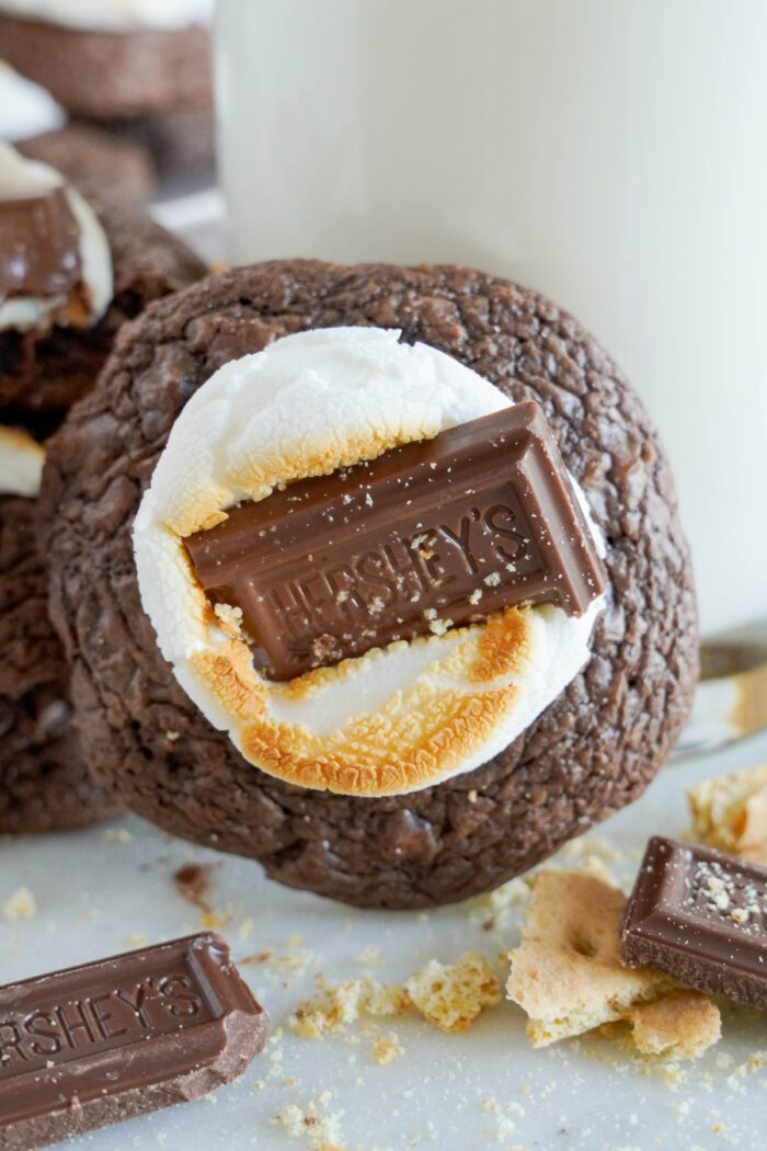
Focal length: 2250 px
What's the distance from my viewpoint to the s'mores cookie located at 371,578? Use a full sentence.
The s'mores cookie located at 371,578 is at a depth of 0.206m.

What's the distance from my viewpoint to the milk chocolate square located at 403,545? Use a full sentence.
The milk chocolate square located at 403,545 is at a depth of 0.205m.

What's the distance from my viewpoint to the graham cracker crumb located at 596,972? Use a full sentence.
The graham cracker crumb located at 596,972 is at a depth of 0.209m.

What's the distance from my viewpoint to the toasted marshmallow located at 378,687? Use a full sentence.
The toasted marshmallow located at 378,687 is at a depth of 0.208m.

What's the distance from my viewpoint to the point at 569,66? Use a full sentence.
The point at 569,66 is at a depth of 0.219m.

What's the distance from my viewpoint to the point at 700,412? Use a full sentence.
The point at 700,412 is at a depth of 0.235m.

